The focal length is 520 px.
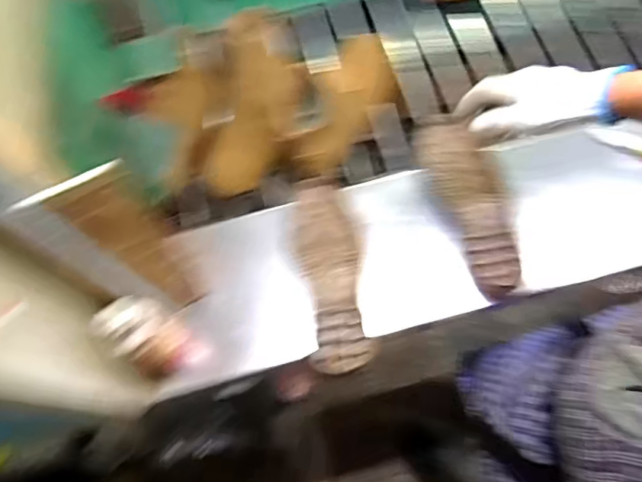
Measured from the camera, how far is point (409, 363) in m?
1.398

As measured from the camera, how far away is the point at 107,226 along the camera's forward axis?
509 millimetres

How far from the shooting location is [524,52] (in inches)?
39.70

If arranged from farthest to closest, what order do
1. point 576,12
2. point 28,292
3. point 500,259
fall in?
1. point 576,12
2. point 500,259
3. point 28,292

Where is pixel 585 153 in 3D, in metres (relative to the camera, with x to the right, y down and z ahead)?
(0.413, -0.136, 0.812)

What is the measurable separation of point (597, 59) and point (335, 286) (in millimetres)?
667

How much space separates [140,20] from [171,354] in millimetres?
588

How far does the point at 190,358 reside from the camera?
2.390 ft

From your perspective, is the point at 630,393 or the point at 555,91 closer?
the point at 630,393

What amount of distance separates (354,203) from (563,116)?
32.9 cm

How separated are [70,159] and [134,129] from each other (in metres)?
0.130

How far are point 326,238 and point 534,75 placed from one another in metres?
0.352

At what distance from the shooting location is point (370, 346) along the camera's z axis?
709 mm

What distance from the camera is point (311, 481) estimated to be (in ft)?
4.225

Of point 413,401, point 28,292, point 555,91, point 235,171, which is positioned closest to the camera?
point 28,292

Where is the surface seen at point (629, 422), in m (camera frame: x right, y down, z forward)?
(0.210, 0.124, 0.354)

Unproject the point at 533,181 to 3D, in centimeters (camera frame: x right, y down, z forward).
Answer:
(34.2, -9.5, 84.0)

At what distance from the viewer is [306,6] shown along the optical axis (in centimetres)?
101.9

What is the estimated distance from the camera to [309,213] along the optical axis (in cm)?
80.6

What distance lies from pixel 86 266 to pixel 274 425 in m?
1.023

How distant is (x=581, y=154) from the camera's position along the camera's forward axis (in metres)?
0.816

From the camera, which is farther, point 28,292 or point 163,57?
point 163,57

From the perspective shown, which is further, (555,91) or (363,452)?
(363,452)
